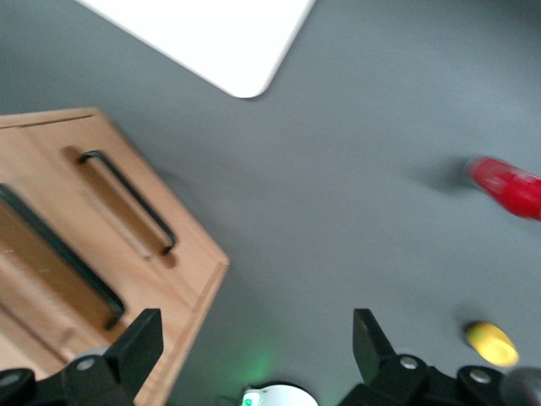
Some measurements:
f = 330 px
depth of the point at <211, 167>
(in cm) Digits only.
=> 54.0
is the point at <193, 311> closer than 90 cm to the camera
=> Yes.
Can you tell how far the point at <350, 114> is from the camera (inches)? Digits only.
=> 19.0
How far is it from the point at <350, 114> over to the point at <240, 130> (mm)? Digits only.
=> 169
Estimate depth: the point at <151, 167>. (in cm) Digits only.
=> 55.3
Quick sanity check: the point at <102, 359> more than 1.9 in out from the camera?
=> Yes.
